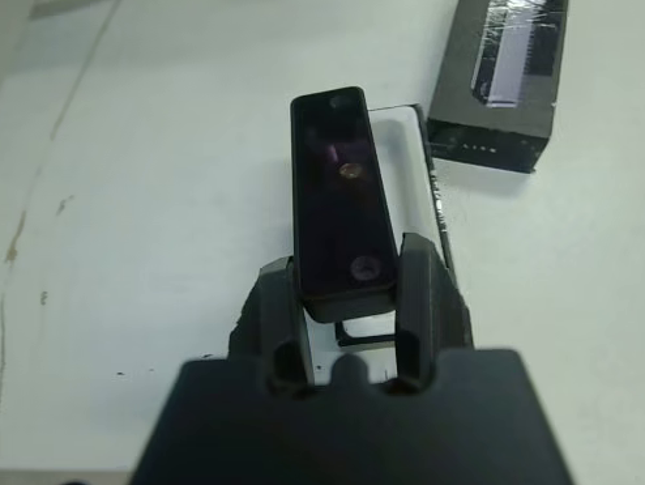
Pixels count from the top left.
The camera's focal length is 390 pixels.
(1) I wonder if pixel column 146, row 162 is further away from the camera than the white-lined box located at column 434, row 207. Write 1 for yes and 0 for no.
Solution: 1
(2) how far apart the white-lined box located at column 434, row 207 and pixel column 107, row 408
Round it.
Solution: 16cm
(3) Give the depth of pixel column 633, row 254 relative to the camera. Round it.
Solution: 16cm
(4) How far does pixel column 379, row 232 lie from the point of view of this shot? Round it.
Solution: 11cm
(5) depth of pixel column 411, row 117
Round it.
Solution: 18cm
(6) Judging from the image, how far is pixel column 379, row 232 from pixel column 411, row 117? Round it.
Solution: 9cm
(7) How far off is pixel column 111, row 439 from pixel column 633, row 254? Round it.
Solution: 23cm
